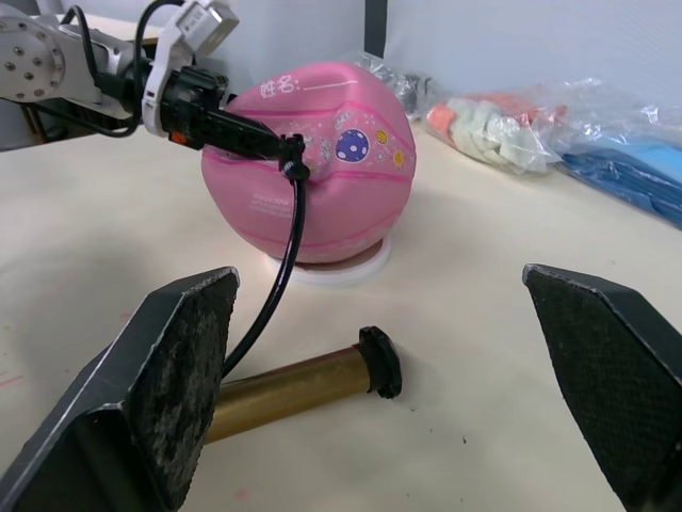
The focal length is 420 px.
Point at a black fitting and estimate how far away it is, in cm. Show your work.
Location: (375, 346)
Edge pixels: (368, 326), (390, 397)
Size in pixels = sqrt((390 - 368)^2 + (397 - 326)^2) = 74 px
True size ≈ 4.5 cm
Distance from the camera = focal length * true size / size in pixels = 420 * 4.5 / 74 = 25.5 cm
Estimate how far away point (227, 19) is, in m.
0.306
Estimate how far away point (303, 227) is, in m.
0.278
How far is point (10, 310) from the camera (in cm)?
32.7
